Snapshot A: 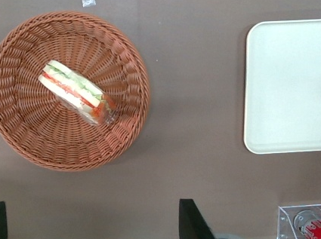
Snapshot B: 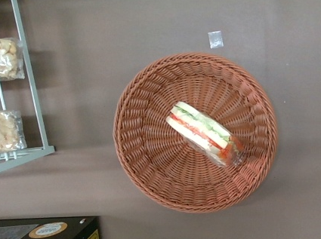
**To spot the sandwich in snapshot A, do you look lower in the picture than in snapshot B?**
no

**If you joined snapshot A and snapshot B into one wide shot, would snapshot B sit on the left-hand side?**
yes

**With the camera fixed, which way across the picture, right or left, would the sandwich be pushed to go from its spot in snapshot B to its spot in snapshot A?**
left

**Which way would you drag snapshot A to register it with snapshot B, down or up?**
down

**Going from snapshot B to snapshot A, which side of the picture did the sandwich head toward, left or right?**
left

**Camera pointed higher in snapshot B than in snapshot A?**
yes

